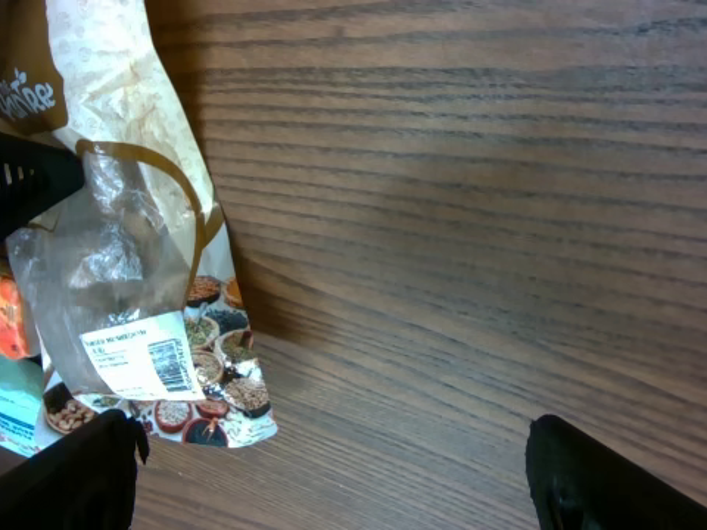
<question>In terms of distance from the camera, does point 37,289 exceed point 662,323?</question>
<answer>yes</answer>
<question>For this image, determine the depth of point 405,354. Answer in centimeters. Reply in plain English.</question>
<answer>21.5 cm from the camera.</answer>
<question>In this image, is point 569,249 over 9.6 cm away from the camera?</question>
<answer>yes</answer>
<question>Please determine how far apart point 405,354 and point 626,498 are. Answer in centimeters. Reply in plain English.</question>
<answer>About 15.1 cm apart.</answer>
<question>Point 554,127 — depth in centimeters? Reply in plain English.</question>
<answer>Point 554,127 sits about 16.7 cm away.</answer>
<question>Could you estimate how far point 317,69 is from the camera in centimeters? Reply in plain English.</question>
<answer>18.7 cm or so.</answer>
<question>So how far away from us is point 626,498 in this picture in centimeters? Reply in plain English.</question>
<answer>Point 626,498 sits about 6.5 cm away.</answer>
